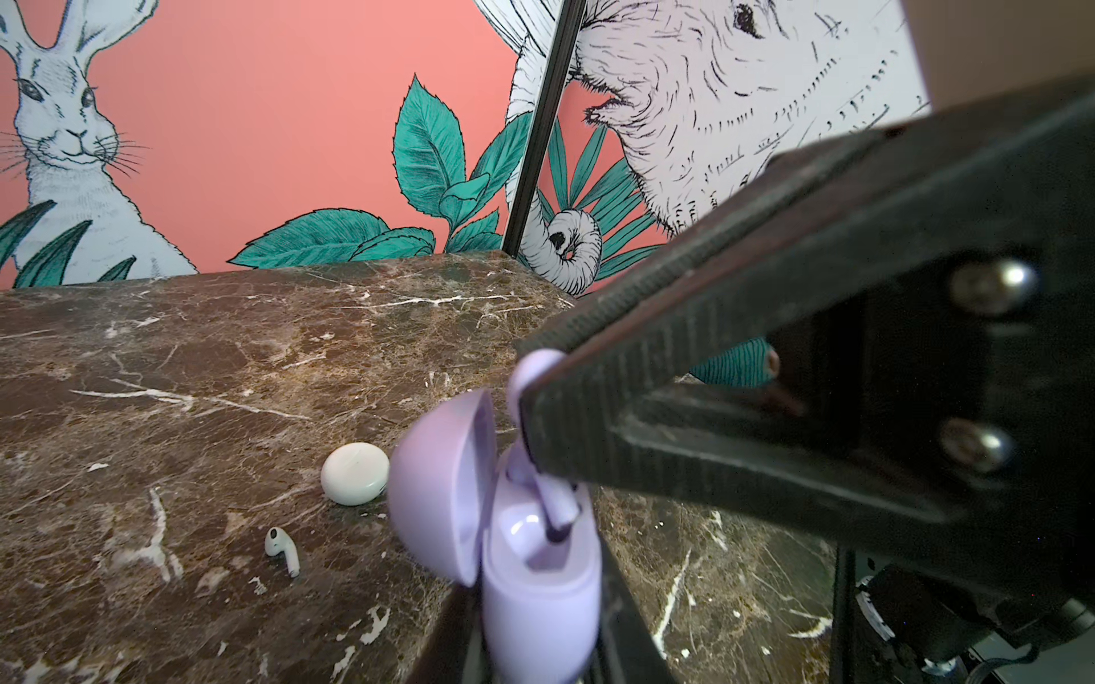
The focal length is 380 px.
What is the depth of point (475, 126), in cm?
72.6
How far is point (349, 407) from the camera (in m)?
0.374
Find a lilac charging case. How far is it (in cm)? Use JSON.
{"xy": [469, 530], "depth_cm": 6.7}
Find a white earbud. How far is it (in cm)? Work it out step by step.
Location: (279, 542)
Endpoints: (267, 535), (299, 564)
Size in the image = sqrt((299 - 267)**2 + (564 - 535)**2) = 43 px
Physical size ~ 2.7 cm
Depth = focal length * physical size / size in the image = 380 * 2.7 / 43 = 23.9 cm
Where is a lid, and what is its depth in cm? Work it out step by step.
Location: (446, 452)
Endpoints: (389, 474), (489, 490)
Size in the image = sqrt((489 - 389)**2 + (490 - 474)**2) = 101 px
Physical size ~ 2.0 cm
Depth = focal length * physical size / size in the image = 380 * 2.0 / 101 = 7.5 cm
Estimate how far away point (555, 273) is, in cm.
89.1
